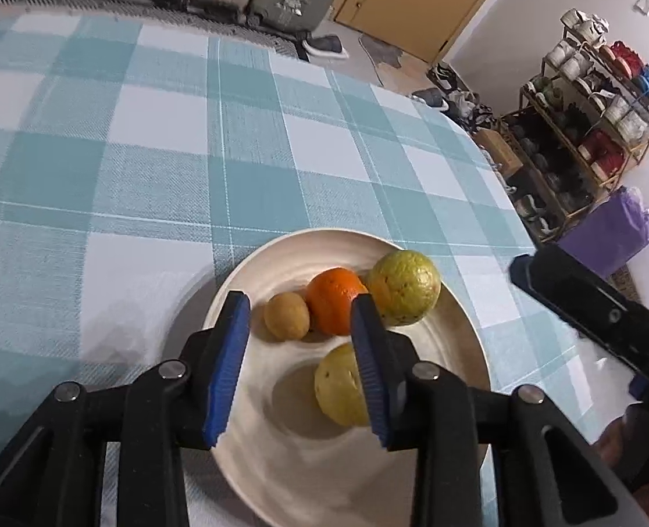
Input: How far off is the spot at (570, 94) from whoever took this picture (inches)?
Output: 58.8
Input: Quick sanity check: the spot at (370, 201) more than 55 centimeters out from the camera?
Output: Nope.
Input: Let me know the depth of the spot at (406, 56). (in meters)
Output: 2.302
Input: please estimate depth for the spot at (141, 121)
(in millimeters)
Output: 258
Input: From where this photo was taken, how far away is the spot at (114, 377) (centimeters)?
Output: 16.8
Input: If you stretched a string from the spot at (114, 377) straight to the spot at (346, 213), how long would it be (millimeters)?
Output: 231
